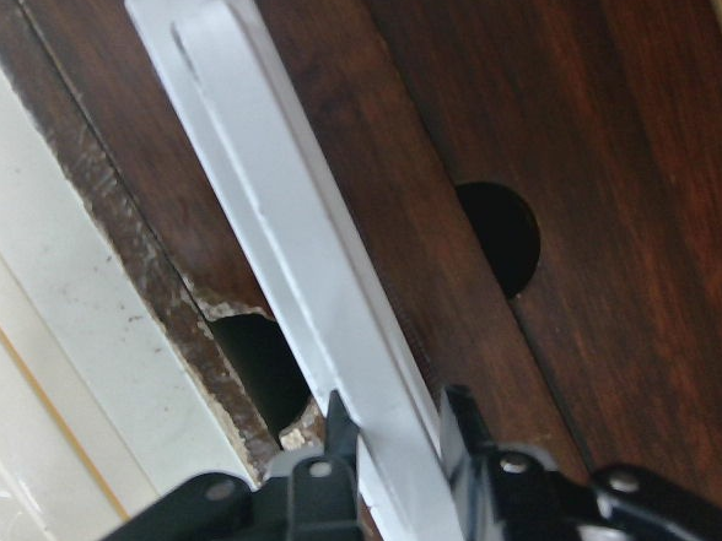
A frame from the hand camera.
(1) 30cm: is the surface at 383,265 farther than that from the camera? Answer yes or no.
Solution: no
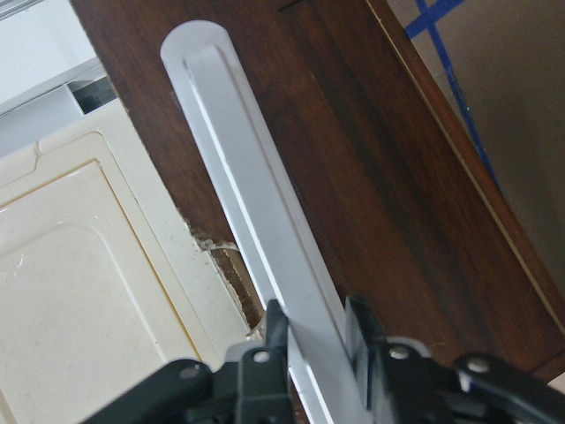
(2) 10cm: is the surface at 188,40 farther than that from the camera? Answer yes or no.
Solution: yes
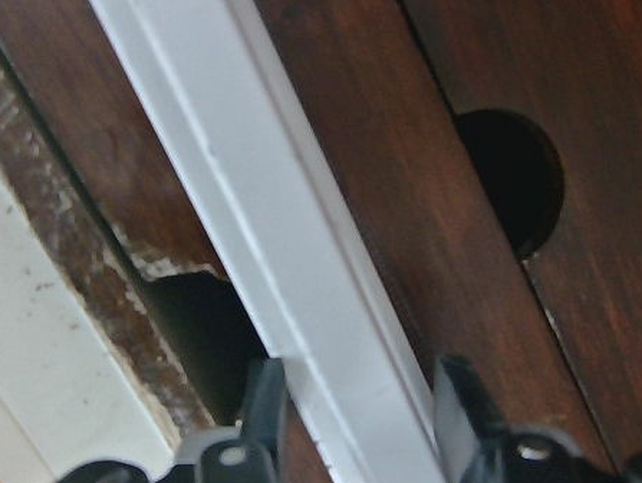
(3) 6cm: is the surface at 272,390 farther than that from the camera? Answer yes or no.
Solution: yes
